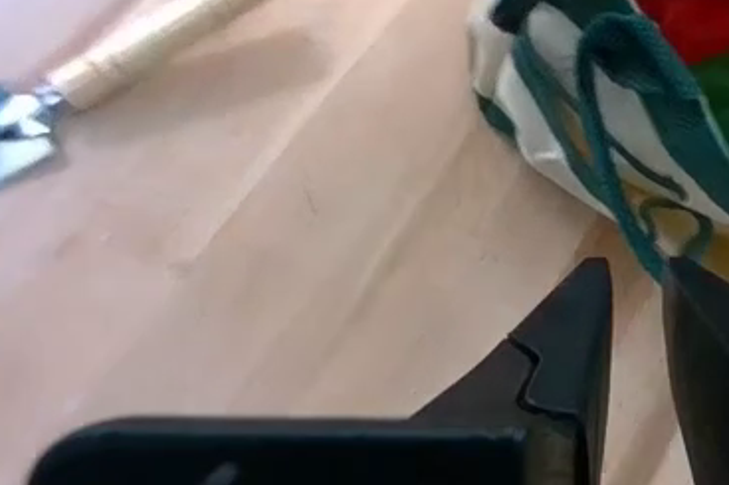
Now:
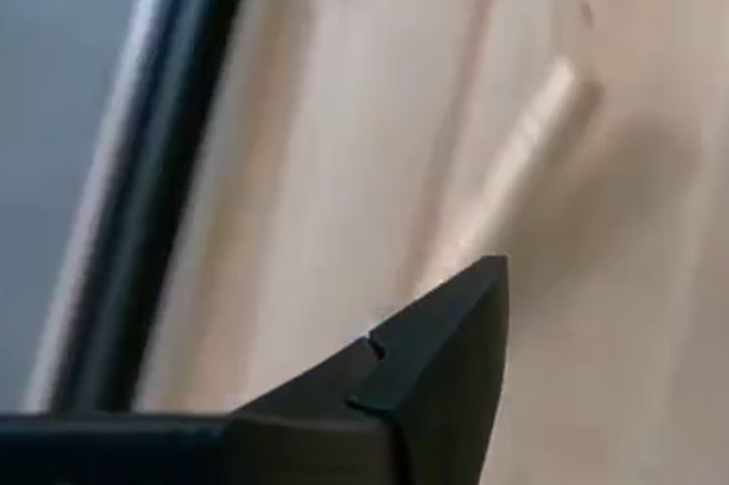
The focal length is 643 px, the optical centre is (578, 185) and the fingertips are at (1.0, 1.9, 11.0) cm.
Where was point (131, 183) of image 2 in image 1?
out of view
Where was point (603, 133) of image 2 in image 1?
[265, 28]
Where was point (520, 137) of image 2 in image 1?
out of view
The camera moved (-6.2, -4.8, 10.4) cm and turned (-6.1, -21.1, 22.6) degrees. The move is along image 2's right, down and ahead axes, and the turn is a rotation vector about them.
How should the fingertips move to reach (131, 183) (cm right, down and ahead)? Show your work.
In image 1: out of view, so can't triangulate
Estimated depth ≈ 22.2 cm
Right of the camera ≈ -15.6 cm
Down from the camera ≈ -0.1 cm
From the fingertips = (right, down, depth) - fingertips = (-15.6, -0.1, 22.2) - (1.0, 1.9, 11.0) = (-16.6, -2.0, 11.2) cm
Between the fingers? no
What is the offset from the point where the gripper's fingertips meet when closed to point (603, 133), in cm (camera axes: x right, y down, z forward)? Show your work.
In image 1: (265, 28)
Lens distortion: small
With the camera's turn undone = (265, 28) rotated by (6.1, 21.1, -22.6) degrees = (470, 55)
Parallax in x = 470 - 603 = -133 px
Pixels from centre = 470 - 578 = -108 px
Depth = (focal length * move right - pixels from centre * move ahead) / parallax = (643 * (-6.2) - (-108) * 10.4) / (-133) = (-3986.6 - (-1123.2)) / (-133) = -2863.4 / (-133) = 21.5 cm
Right of the camera = (x - centre x) * depth / focal length = (603 - 578) * 21.5 / 643 = 0.8 cm
Down from the camera = (y - centre y) * depth / focal length = (133 - 185) * 21.5 / 643 = -1.7 cm
From the fingertips = (right, down, depth) - fingertips = (0.8, -1.7, 21.5) - (1.0, 1.9, 11.0) = (-0.2, -3.6, 10.5) cm
Between the fingers? no
